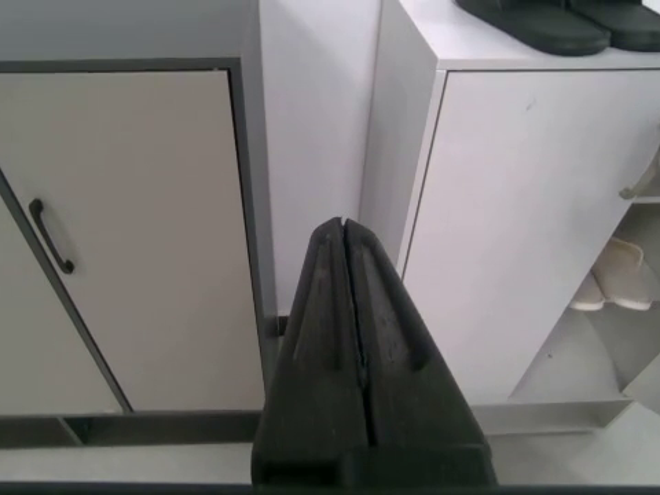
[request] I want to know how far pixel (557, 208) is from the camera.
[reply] 49.2cm, roughly.
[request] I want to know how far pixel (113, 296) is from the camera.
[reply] 53.7cm, roughly.
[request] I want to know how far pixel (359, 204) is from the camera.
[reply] 78.2cm, roughly.
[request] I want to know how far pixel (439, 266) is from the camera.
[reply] 54.2cm, roughly.
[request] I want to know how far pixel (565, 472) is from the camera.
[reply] 84.2cm, roughly.
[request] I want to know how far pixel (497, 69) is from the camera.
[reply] 37.7cm, roughly.
